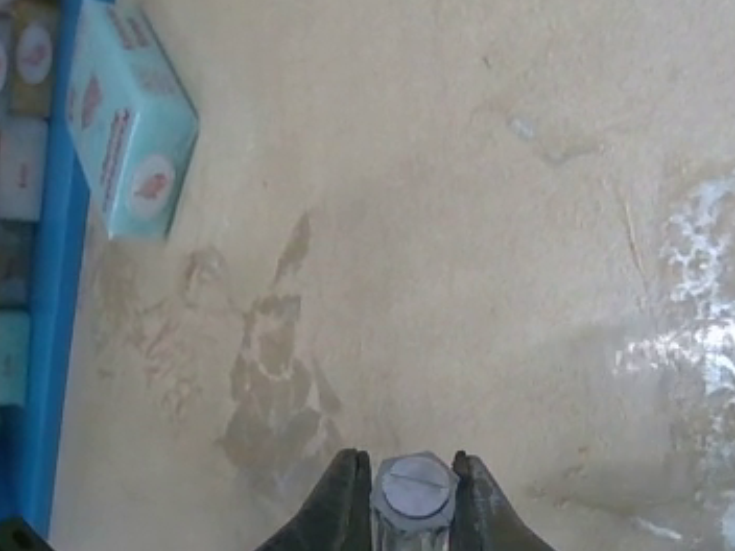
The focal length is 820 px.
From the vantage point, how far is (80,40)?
437mm

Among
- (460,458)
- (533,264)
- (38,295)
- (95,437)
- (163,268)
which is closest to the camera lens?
(460,458)

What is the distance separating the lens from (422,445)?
23.1cm

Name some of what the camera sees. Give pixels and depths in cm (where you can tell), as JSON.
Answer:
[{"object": "teal box", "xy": [138, 122], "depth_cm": 36.5}, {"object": "clear-handled screwdriver", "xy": [416, 495]}]

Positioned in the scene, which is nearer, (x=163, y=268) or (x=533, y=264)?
(x=533, y=264)

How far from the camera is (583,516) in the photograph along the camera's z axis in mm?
179

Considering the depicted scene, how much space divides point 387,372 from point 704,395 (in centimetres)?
11.0

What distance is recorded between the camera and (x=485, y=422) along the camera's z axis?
210 mm

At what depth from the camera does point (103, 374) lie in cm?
49.7

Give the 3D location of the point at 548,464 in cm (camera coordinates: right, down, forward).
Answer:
(4.3, 4.5, 18.9)

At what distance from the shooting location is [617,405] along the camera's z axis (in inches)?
6.84

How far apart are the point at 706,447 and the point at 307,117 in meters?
0.186

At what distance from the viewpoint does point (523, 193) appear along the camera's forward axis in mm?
202

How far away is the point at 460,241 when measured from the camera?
22.1 cm

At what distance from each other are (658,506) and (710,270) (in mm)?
49

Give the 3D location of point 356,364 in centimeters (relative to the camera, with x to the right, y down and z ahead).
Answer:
(-0.4, 2.9, 26.3)

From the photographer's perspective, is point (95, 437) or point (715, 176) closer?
point (715, 176)

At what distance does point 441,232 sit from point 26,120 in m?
0.409
